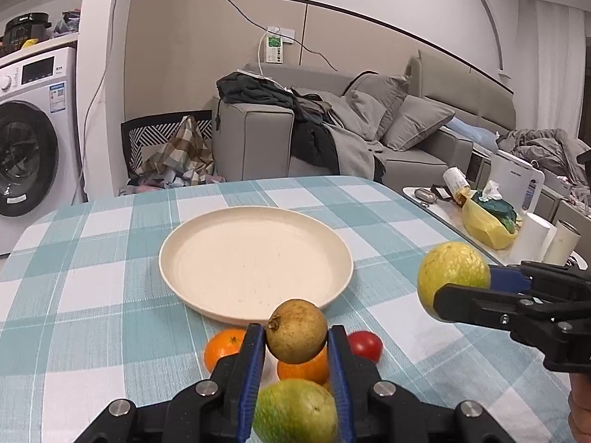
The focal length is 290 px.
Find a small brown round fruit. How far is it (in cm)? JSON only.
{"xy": [297, 326], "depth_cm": 11.6}
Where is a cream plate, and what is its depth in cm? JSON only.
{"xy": [233, 262], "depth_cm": 30.6}
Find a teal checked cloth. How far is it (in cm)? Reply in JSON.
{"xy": [81, 324], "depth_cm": 20.9}
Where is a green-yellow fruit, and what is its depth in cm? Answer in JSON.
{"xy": [451, 262], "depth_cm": 15.0}
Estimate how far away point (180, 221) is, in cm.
37.6
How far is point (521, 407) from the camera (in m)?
0.176
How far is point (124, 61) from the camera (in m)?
0.975
